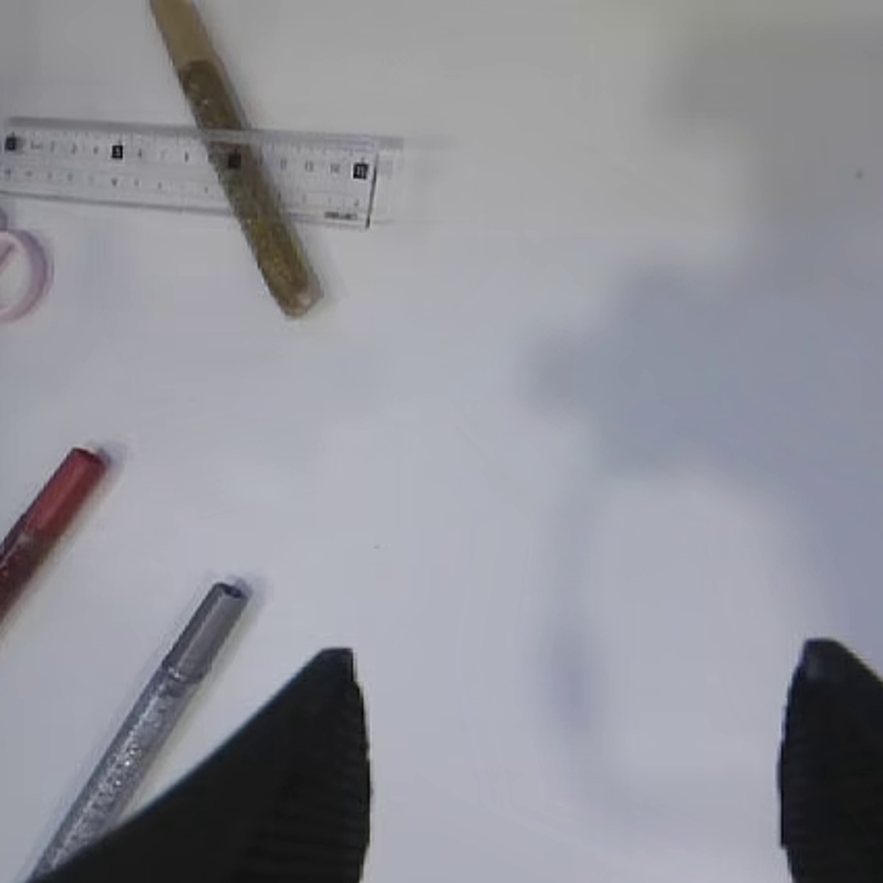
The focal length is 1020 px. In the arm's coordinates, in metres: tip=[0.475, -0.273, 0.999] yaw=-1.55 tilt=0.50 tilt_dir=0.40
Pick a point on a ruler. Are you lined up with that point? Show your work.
Ruler: pixel (48, 156)
Where the gripper would land: (684, 557)
Error right in the image ≈ -0.235 m
Error up in the image ≈ 0.146 m
Image right, in the arm's axes = (cos(yaw), sin(yaw)) = (cos(-1.55), sin(-1.55)) = (0.021, -1.000)
Image up, in the arm's axes = (-sin(yaw), cos(yaw)) = (1.000, 0.021)
Move = error right × image right + error up × image up = -0.235 × (0.021, -1.000) + 0.146 × (1.000, 0.021) = (0.141, 0.238) m
Target = tip + move = (0.475, -0.273) + (0.141, 0.238) = (0.616, -0.035) m
Distance to move = √(0.141² + 0.238²) = 0.277 m
Lined up (within 0.02 m)? 0.277 ≥ 0.02, so no
